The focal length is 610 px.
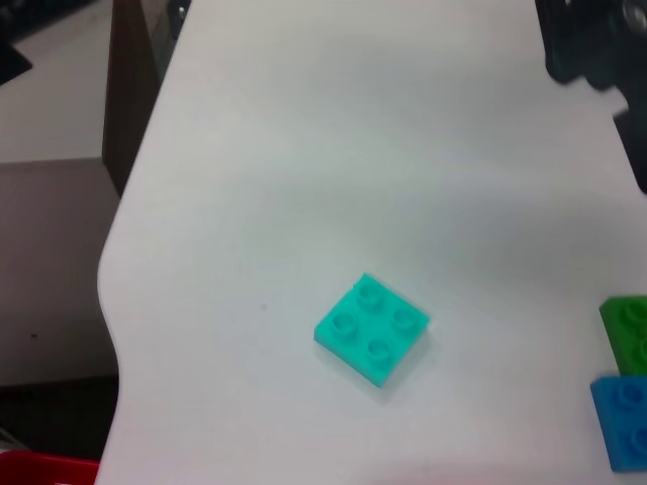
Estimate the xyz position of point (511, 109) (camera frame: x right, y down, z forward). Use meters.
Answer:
(0.086, -0.065, 0.292)

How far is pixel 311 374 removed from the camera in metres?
0.221

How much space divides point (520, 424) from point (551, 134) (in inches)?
5.45

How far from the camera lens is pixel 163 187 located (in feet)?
0.859

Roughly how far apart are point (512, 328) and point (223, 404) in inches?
4.33

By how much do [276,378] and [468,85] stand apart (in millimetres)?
173

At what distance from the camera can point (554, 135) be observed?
0.284 m

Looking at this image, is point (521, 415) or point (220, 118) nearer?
point (521, 415)

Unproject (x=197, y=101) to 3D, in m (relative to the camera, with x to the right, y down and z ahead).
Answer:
(-0.062, -0.068, 0.288)

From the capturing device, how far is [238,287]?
0.238 meters

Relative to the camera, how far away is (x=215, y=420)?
0.694ft

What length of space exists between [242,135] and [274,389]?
120mm

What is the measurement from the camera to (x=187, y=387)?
8.55 inches

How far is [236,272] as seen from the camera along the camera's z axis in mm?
242

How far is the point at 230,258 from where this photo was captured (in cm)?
24.5

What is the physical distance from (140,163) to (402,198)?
0.378 feet

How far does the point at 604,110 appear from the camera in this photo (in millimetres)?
293

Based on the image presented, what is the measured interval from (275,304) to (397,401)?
0.058m

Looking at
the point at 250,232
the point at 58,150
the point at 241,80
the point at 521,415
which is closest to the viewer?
the point at 521,415

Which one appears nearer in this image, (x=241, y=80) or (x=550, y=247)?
(x=550, y=247)

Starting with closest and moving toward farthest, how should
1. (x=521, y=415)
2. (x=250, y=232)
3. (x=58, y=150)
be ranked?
1. (x=521, y=415)
2. (x=250, y=232)
3. (x=58, y=150)

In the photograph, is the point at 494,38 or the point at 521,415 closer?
the point at 521,415

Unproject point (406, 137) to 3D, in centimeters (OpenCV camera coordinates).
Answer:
(3.5, -5.0, 28.1)
